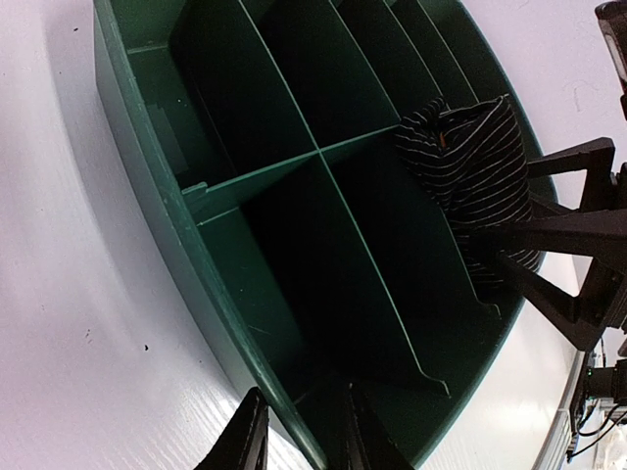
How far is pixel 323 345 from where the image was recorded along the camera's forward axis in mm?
176

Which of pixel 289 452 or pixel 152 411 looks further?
pixel 289 452

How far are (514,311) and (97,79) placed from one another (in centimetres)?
24.8

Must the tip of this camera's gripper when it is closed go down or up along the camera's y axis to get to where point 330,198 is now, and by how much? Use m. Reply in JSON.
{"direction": "up", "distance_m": 0.065}

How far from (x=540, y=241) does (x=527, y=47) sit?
607mm

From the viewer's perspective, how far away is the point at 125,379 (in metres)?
0.12

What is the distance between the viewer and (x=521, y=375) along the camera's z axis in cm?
31.2

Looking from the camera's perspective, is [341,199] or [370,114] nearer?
[341,199]

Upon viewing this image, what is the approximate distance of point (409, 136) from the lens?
0.517 feet

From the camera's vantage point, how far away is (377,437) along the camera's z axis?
0.07m

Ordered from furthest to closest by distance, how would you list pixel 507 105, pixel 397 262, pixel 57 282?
1. pixel 397 262
2. pixel 507 105
3. pixel 57 282

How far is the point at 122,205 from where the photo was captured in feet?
0.47

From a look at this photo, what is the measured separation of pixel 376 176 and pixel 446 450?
0.768 feet

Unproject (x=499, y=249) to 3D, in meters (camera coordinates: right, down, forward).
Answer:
(0.091, 0.009, 0.138)

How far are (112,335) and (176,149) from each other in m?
0.10

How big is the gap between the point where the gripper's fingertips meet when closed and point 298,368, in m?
0.08

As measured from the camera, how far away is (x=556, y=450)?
0.34 meters

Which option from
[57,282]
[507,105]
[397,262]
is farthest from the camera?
[397,262]

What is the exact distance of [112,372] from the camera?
0.12 m

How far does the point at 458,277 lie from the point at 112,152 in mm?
188

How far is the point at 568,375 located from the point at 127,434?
25.60 inches

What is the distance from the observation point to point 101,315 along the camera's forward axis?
12.6 centimetres

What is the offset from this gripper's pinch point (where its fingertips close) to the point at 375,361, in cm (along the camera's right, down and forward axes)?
(3.4, 0.9, 5.3)

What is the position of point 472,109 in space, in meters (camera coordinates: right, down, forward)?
(0.085, -0.061, 0.147)

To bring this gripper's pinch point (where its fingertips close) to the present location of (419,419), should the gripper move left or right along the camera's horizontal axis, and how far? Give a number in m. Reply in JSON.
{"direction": "right", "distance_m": 0.047}

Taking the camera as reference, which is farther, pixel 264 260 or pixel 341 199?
pixel 264 260

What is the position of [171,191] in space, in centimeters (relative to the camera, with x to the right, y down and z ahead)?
(-3.3, -0.9, 7.9)
